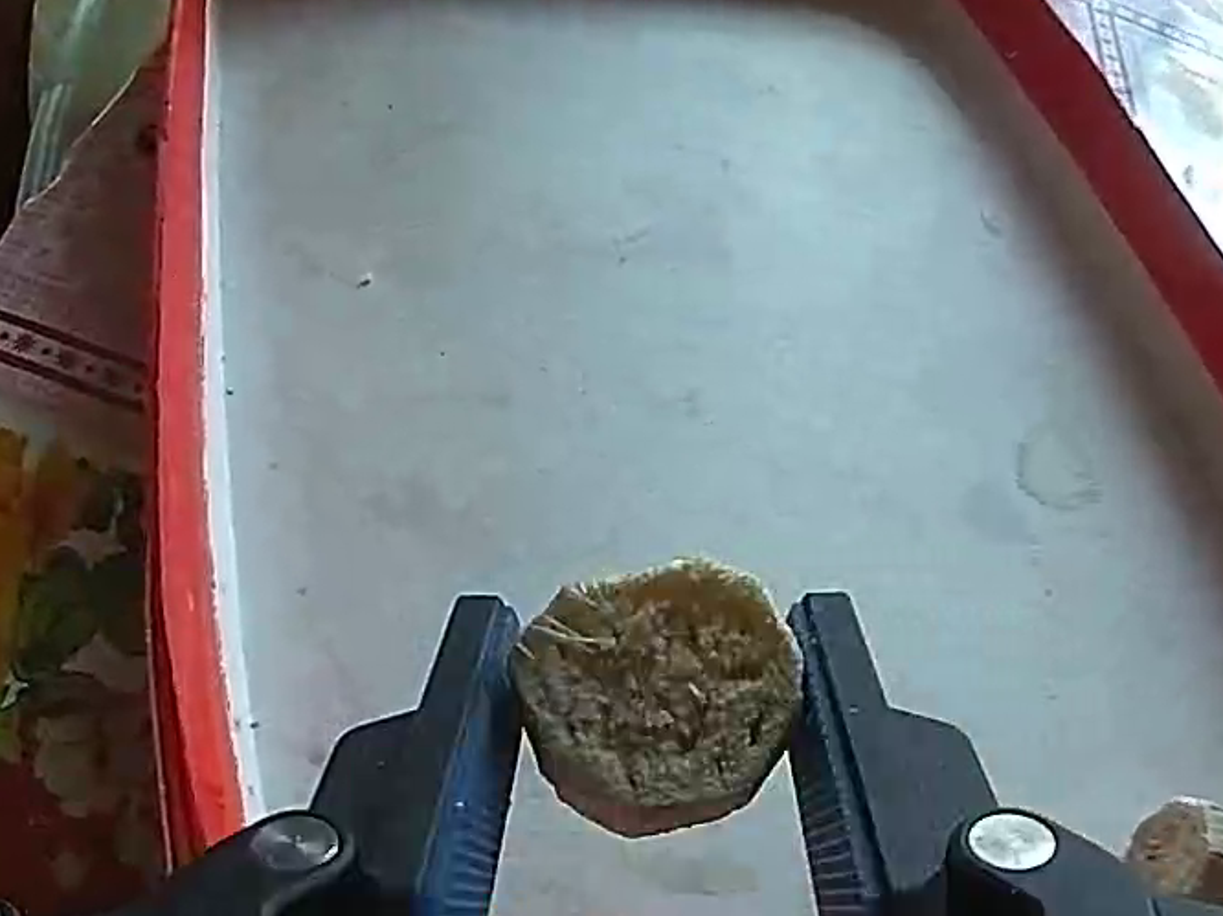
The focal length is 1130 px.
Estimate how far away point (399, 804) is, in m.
0.086
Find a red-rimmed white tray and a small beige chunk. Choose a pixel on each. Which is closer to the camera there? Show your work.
Red-rimmed white tray: at (606, 213), depth ≈ 22.7 cm
Small beige chunk: at (658, 685), depth ≈ 10.4 cm
Comparison: 10.4 < 22.7
Answer: small beige chunk
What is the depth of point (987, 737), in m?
0.173
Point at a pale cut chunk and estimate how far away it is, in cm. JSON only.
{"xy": [1198, 850], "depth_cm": 14.2}
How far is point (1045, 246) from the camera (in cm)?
25.3
